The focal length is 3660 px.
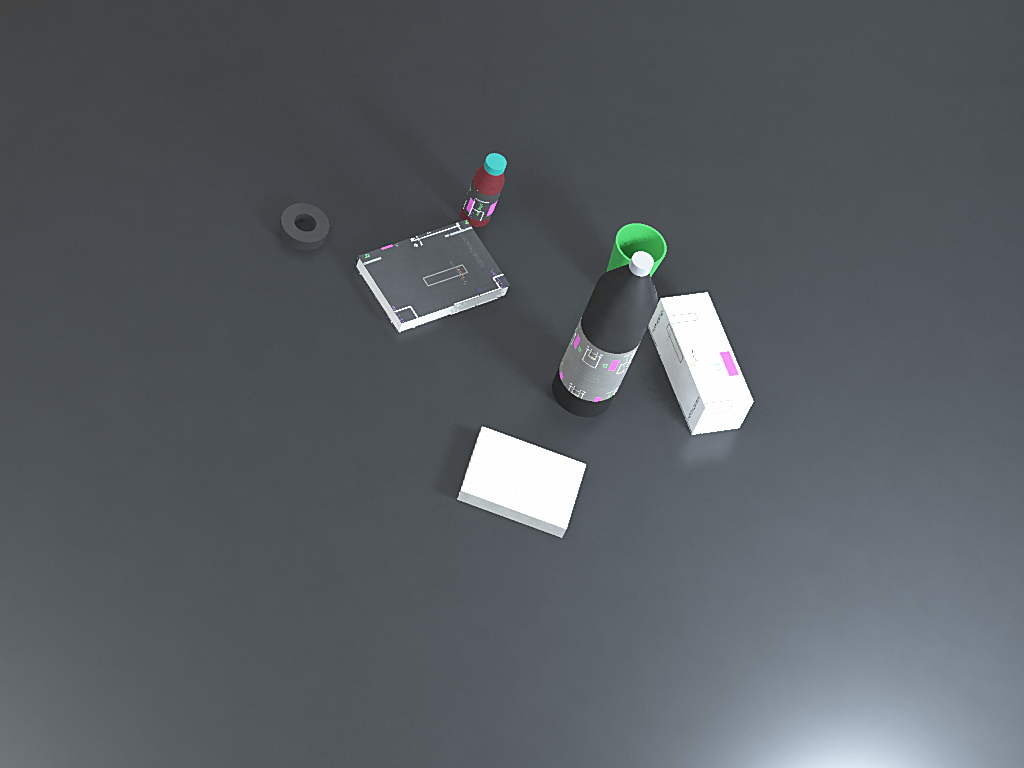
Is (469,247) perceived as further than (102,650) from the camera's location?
Yes

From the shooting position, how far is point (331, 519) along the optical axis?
4.918 meters

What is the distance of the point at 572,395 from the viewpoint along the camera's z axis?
5094 millimetres

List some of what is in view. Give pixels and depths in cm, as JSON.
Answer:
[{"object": "bottle", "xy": [484, 191], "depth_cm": 520.8}]

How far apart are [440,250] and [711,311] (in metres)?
0.395

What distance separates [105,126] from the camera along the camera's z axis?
5.208 m

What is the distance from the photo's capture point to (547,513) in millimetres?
4983

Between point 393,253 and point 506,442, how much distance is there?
13.37 inches

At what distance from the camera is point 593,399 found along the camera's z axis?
5089 mm

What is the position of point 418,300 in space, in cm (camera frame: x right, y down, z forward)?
(-13.1, -11.7, 513.7)

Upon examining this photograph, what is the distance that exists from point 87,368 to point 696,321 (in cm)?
86.9

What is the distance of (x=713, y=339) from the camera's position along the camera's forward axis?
203.66 inches

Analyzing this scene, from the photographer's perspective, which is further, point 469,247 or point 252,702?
point 469,247

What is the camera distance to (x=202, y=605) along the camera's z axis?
4790 mm

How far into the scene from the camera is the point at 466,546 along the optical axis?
494.8 cm

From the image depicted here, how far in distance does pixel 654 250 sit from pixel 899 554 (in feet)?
1.821

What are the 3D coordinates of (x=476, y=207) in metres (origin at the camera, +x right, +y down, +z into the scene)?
(-0.051, -0.253, 5.238)
